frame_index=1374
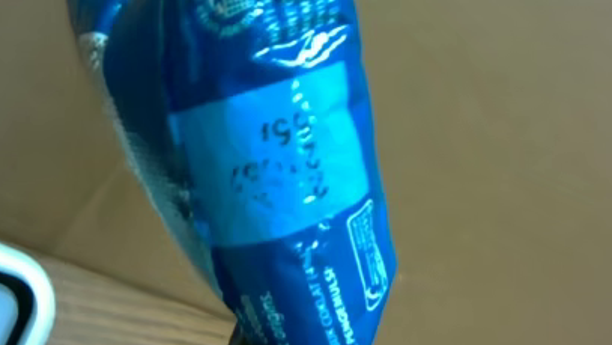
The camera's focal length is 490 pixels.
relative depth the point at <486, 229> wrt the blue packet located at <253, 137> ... 24.0 cm
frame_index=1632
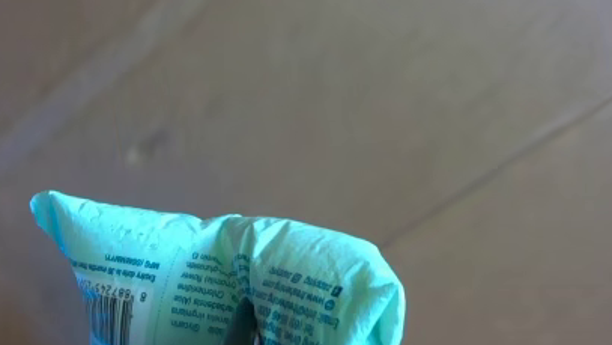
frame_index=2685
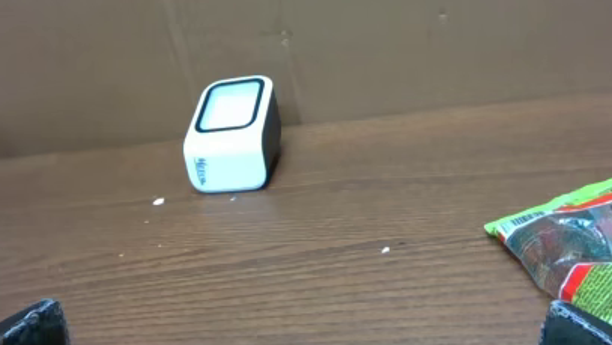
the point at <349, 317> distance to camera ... 34.2 cm
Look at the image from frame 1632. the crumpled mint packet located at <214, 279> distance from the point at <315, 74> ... 13.1 cm
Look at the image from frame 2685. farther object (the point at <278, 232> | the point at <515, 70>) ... the point at <515, 70>
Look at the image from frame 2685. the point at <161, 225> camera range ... 50.1 cm
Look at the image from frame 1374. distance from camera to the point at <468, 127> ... 23.5 cm
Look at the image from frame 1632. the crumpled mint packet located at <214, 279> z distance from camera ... 9.2 cm
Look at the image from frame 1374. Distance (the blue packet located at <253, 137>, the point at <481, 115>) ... 19.0 cm
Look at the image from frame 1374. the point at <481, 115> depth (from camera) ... 22.9 cm
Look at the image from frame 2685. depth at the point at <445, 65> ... 58.8 cm
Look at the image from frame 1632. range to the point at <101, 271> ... 9.7 cm
